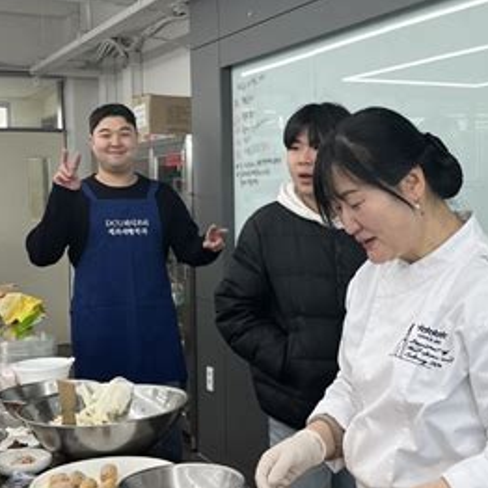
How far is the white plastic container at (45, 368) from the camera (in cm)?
307.5
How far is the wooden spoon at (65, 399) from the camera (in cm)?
225.0
